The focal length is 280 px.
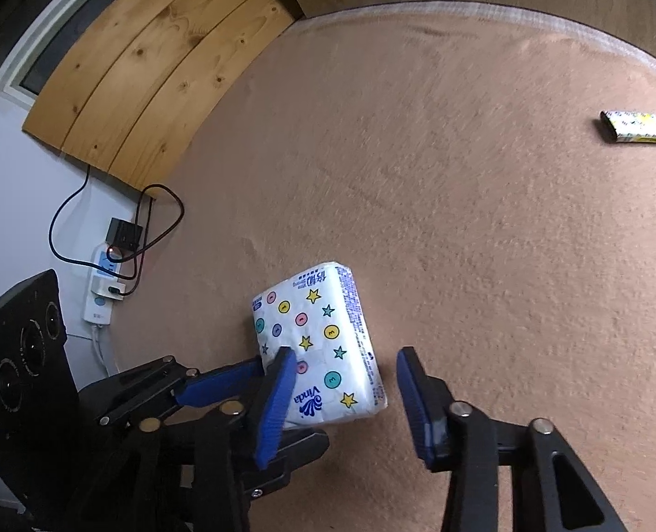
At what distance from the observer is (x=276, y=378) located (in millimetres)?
95

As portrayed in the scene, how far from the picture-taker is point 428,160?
153 mm

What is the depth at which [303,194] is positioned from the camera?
19.5cm

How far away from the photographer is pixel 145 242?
32.4 cm

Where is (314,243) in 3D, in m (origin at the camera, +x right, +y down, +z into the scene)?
(-0.008, -0.014, 0.178)

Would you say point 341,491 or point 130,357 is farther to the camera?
point 130,357

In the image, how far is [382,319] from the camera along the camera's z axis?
142 millimetres

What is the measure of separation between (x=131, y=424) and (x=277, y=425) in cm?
9.8

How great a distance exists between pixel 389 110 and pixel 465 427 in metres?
0.196

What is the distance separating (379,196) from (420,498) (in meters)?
0.170

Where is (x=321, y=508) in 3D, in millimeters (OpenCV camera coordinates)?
(-7, 143, 123)

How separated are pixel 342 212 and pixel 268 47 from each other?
1.207 ft

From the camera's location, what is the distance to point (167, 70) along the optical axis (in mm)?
280

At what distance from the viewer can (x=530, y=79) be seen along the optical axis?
129 mm

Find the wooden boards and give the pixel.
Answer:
(151, 68)

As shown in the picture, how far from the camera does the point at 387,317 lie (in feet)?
0.462

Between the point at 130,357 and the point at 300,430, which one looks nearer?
the point at 300,430

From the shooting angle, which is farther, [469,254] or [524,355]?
[469,254]
